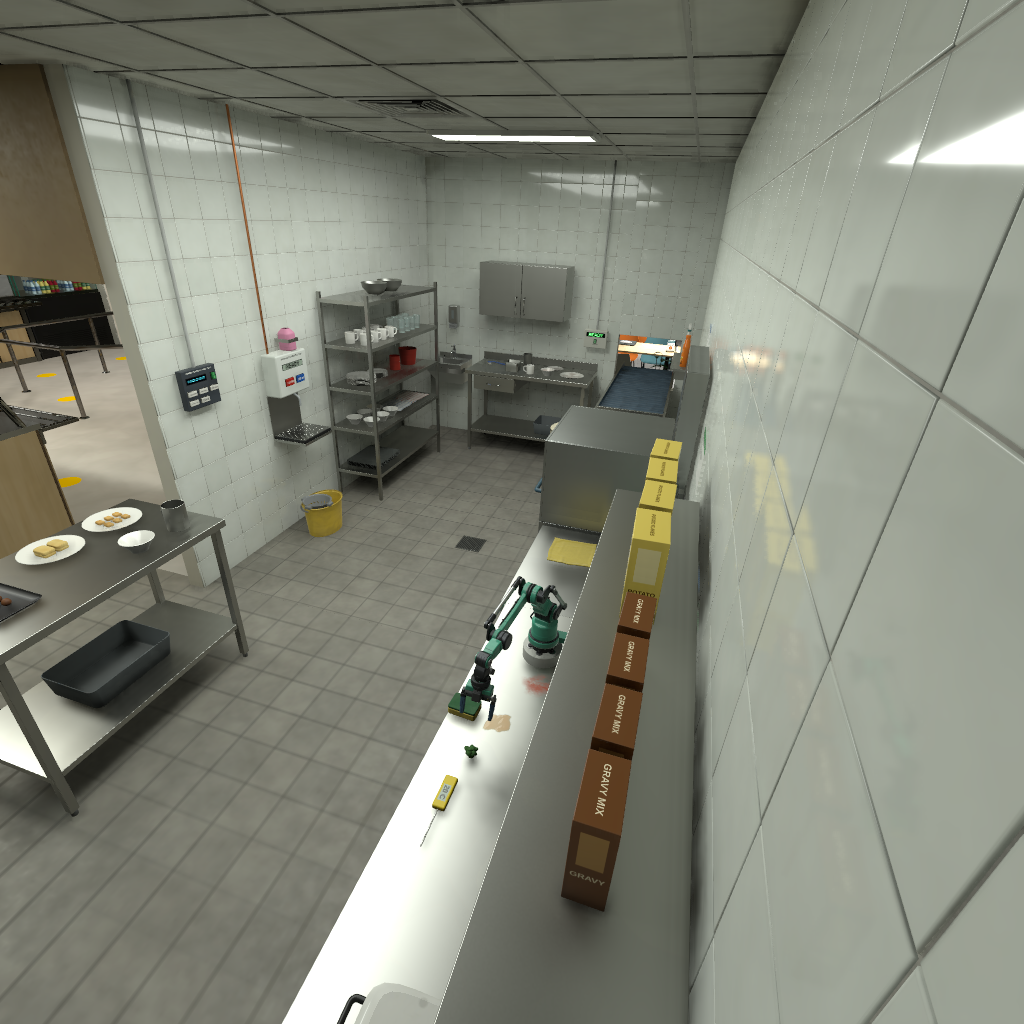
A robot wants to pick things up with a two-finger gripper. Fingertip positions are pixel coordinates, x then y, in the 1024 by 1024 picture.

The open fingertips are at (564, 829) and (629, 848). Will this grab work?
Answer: No

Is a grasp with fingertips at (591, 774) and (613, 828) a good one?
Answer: No

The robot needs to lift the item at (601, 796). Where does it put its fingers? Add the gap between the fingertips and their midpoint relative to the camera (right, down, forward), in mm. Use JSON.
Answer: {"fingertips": [[570, 795], [631, 813]], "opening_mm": 80, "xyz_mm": [117, 384, 721]}

